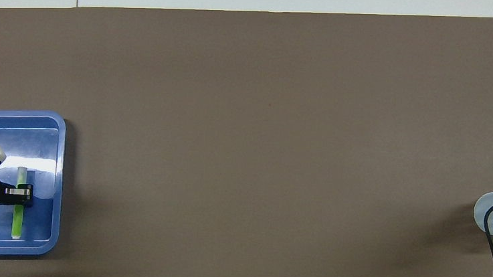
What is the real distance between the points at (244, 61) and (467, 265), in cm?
58.7
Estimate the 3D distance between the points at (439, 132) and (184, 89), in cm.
51.1
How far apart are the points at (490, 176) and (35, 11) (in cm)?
96.7
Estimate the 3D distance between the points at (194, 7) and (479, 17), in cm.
58.3
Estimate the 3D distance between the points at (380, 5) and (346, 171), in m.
0.354
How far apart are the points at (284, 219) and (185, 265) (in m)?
0.205
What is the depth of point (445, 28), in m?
0.933
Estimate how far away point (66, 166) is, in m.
0.867
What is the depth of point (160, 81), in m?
0.914
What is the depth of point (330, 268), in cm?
85.9
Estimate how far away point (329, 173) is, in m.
0.888
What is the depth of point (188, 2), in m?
0.934
